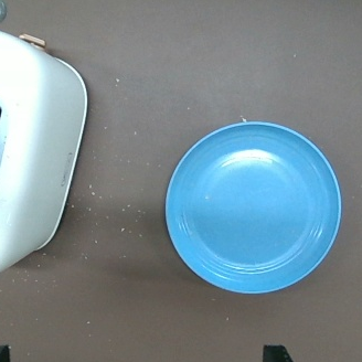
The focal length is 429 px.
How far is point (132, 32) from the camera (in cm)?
49.1
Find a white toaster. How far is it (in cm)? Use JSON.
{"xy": [30, 177], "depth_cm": 36.7}
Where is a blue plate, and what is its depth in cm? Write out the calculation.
Position in the image: (255, 205)
Edge pixels: (166, 207), (341, 207)
Apparent size = 341 - 166 = 175 px
Real size ≈ 19.7 cm
Distance = focal length * real size / apparent size = 429 * 19.7 / 175 = 48.3 cm
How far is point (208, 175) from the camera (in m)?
0.50
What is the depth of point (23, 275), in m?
0.53
